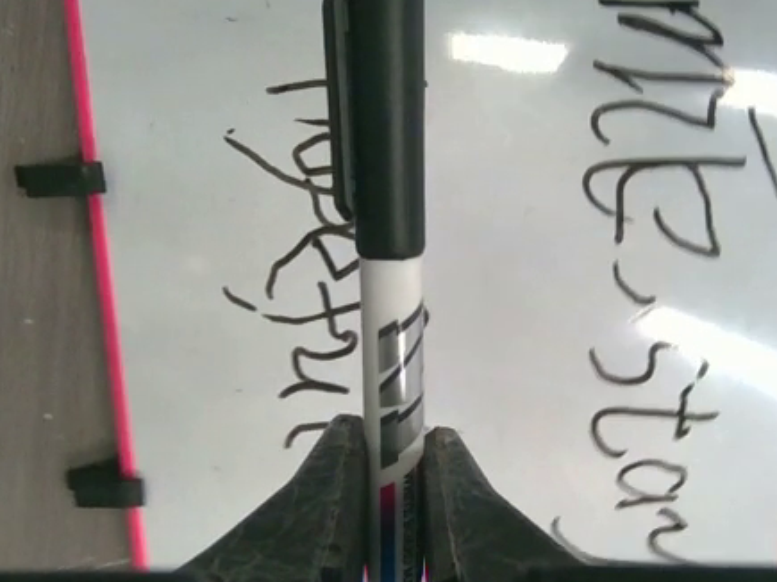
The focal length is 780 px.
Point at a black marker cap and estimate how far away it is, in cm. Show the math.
Location: (372, 8)
Edge pixels: (329, 114), (423, 110)
Span in pixels = √((423 − 329)² + (114 − 110)²) = 94 px
True span ≈ 1.4 cm
Distance = focal length × true span ÷ span in pixels = 780 × 1.4 ÷ 94 = 11.6 cm
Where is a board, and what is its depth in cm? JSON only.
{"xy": [634, 38], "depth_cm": 29.0}
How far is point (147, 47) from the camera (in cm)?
30.8
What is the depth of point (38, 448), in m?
0.350
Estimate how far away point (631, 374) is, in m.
0.321
